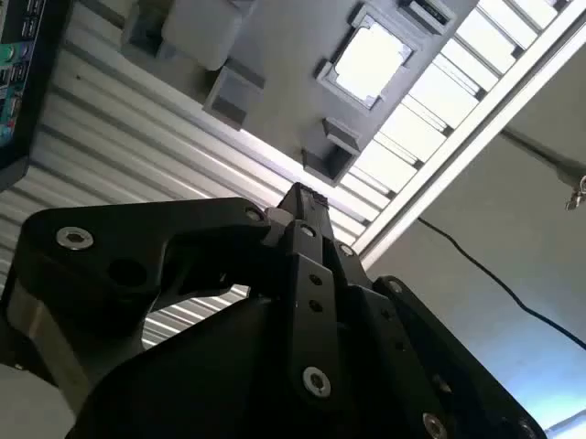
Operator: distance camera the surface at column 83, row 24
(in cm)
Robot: 28.2cm
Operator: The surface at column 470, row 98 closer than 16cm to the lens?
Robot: nope
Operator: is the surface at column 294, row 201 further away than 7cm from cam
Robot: yep
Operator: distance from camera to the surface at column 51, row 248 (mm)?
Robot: 66mm
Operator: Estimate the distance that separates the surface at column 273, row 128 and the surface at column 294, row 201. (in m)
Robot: 0.190m
